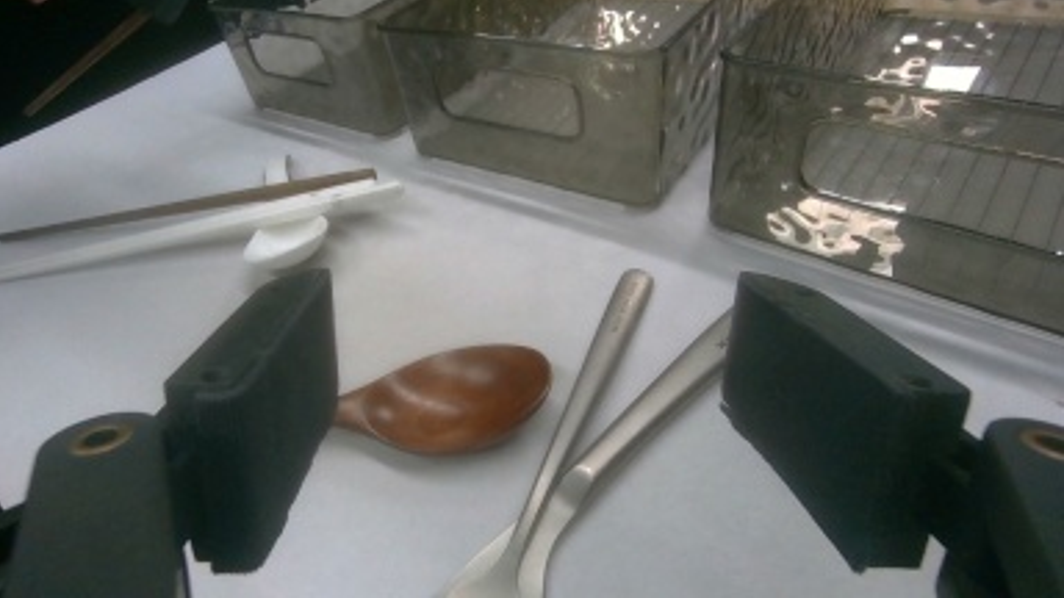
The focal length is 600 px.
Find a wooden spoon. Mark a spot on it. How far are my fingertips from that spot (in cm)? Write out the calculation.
Where the fingertips would meet: at (523, 301), depth ≈ 11.2 cm
Wooden spoon: at (444, 408), depth ≈ 19.6 cm
Forward = object depth − fingertip depth = 19.6 − 11.2 = 8.4 cm
Right of the fingertips ≈ -1.9 cm
Down from the fingertips ≈ 4.0 cm
Total distance = √(forward² + right² + down²) = √(8.4² + (-1.9)² + 4.0²) = 9.5 cm
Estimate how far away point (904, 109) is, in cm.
18.0
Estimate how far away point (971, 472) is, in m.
0.063
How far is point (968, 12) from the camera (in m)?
0.359
